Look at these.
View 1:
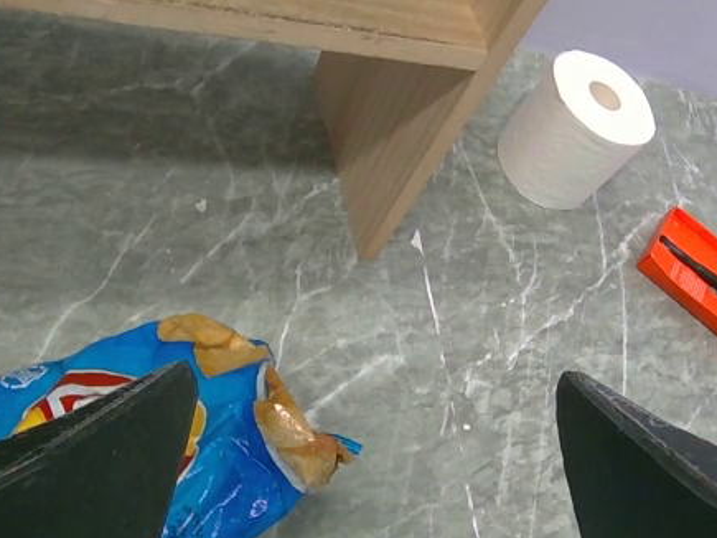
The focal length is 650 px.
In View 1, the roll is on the right.
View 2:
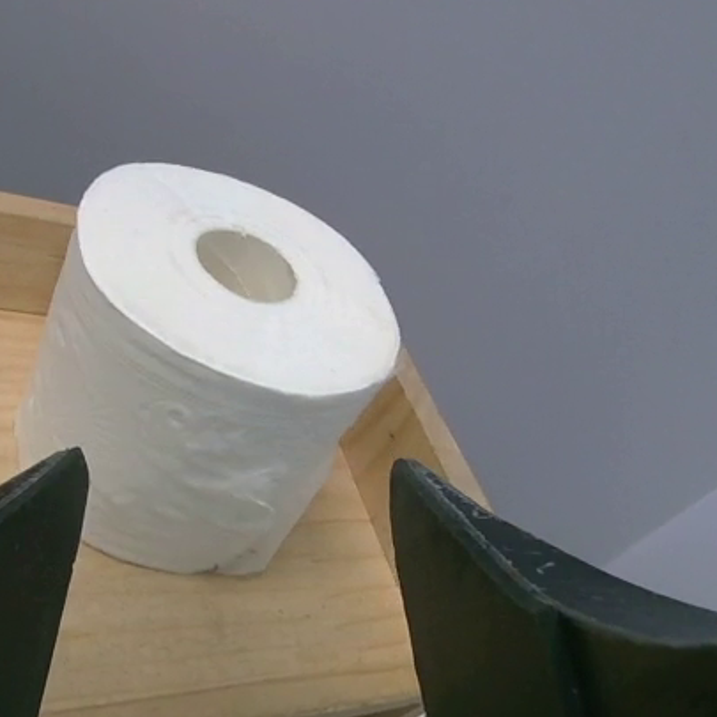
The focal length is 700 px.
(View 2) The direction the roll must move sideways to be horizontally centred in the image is right.
